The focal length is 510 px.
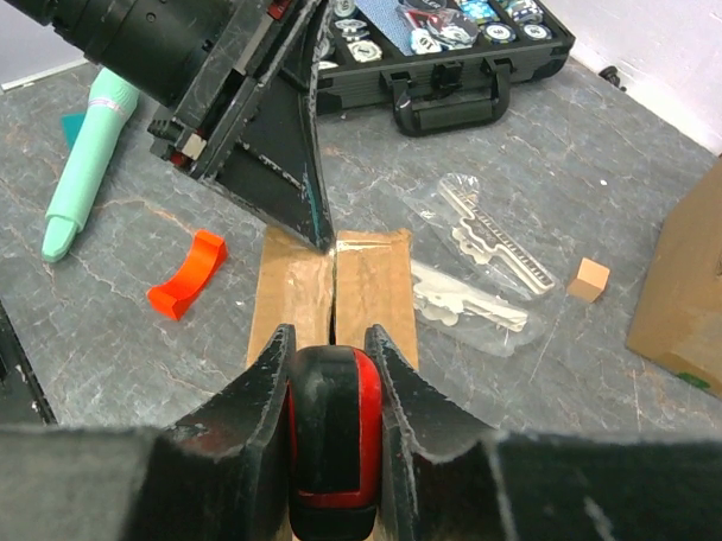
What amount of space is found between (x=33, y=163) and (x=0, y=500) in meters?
0.56

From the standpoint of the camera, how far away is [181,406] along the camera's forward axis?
0.38 meters

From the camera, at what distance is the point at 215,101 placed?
21.7 centimetres

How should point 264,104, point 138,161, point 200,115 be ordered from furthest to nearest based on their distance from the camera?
point 138,161, point 264,104, point 200,115

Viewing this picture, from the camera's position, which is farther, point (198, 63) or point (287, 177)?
point (287, 177)

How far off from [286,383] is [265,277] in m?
0.16

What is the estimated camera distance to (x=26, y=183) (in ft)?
1.56

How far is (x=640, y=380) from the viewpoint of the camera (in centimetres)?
43.0

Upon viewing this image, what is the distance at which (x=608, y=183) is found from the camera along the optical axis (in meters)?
0.55

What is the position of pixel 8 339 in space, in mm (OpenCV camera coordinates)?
(-277, 55, 389)

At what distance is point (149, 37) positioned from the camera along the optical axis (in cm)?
20.3

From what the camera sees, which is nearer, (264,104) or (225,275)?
(264,104)

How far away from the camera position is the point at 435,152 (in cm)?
55.2

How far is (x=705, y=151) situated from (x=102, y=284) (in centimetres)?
65.3

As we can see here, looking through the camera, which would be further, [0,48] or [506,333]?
[0,48]

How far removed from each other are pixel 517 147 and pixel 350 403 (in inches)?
20.91

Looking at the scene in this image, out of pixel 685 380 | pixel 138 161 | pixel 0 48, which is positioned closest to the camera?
pixel 685 380

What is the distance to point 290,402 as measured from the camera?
0.290 feet

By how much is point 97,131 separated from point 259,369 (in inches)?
18.28

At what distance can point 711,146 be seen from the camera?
0.61m

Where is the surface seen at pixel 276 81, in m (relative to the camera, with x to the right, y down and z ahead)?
(-0.039, -0.086, 0.233)

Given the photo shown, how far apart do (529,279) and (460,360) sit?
10.6cm

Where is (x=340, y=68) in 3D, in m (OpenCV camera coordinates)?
(-0.022, -0.206, 0.524)
